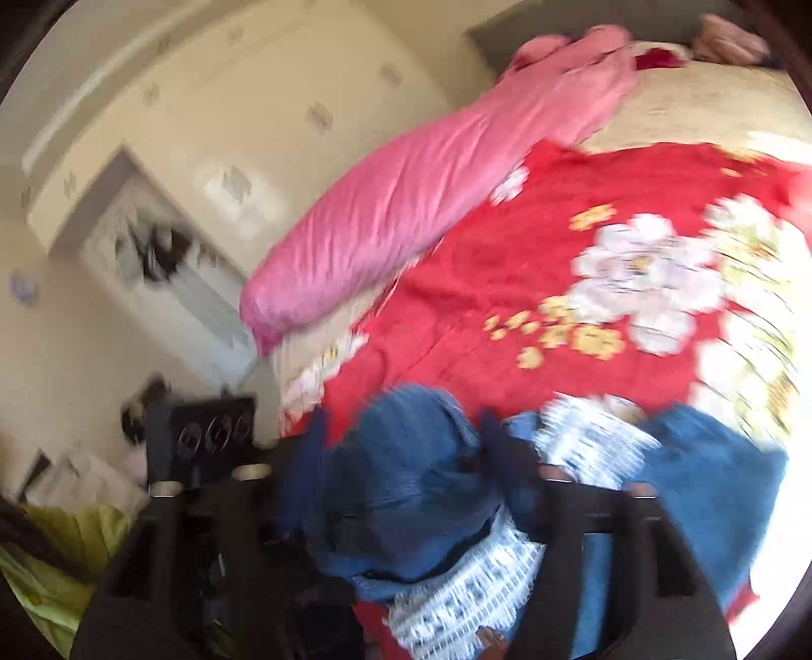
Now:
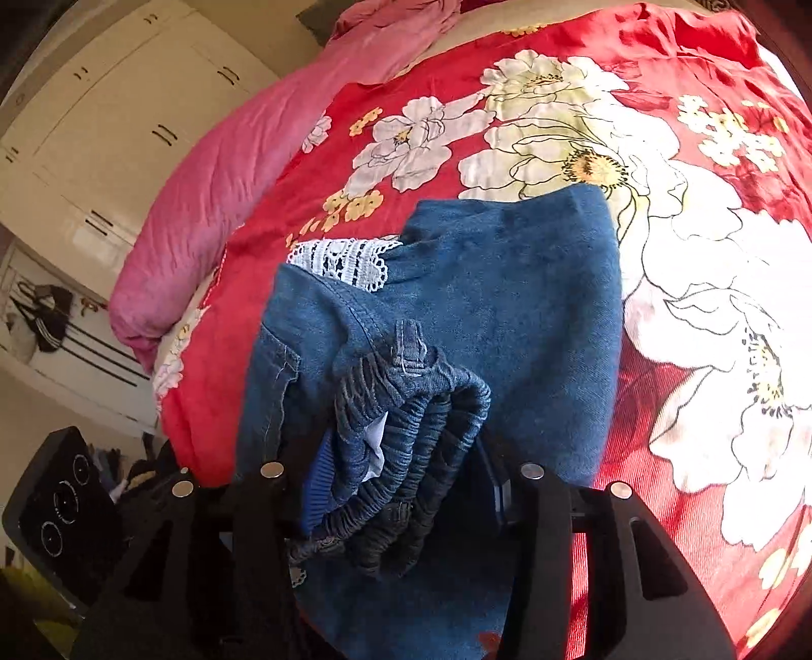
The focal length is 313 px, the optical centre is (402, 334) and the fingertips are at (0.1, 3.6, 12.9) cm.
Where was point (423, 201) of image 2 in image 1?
[679, 404]
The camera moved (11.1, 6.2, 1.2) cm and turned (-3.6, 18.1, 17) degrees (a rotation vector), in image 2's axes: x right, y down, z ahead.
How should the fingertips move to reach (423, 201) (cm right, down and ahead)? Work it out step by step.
Same point in image 1: (679, 404)
Lens distortion: too large to triangulate
Depth: about 16.2 cm
Right of the camera: about 1.1 cm
Down from the camera: about -7.4 cm
Offset = (right, down, depth) - fingertips = (1.1, -7.4, 16.2) - (0.1, 3.6, 12.9) = (1.0, -11.0, 3.3) cm
Between the fingers? no
